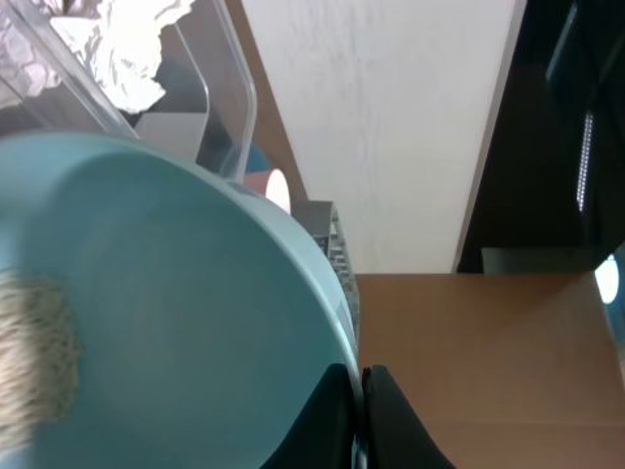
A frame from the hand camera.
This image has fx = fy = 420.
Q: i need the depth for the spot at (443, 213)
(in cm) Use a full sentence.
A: From the lens, the spot at (443, 213) is about 95.0 cm away.
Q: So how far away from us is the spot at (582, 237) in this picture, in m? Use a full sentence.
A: Along the camera's viewing axis, the spot at (582, 237) is 1.225 m out.
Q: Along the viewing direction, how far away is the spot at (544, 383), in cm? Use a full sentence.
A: The spot at (544, 383) appears at a camera distance of 107.6 cm.
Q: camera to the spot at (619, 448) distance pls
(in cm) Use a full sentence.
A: The spot at (619, 448) lies at roughly 98.1 cm from the camera.
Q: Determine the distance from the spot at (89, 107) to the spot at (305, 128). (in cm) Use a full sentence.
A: Taking depth into account, the spot at (89, 107) and the spot at (305, 128) are 61.5 cm apart.
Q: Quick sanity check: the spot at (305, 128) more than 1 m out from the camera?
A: no
